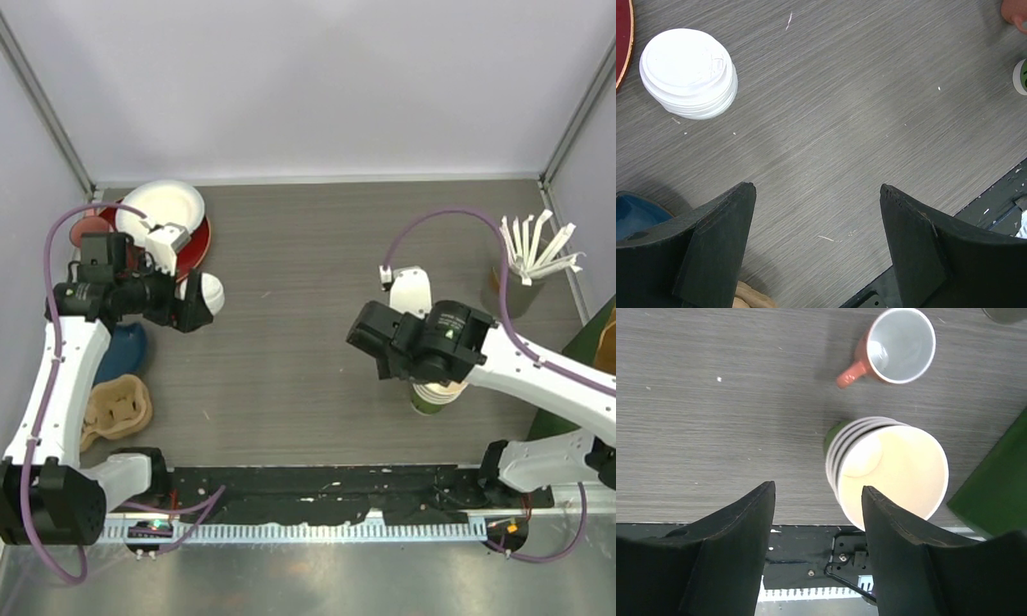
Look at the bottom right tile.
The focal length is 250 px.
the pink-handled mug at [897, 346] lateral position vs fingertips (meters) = right 0.087
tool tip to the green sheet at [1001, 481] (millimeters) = 306
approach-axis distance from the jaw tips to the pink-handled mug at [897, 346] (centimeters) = 20.1
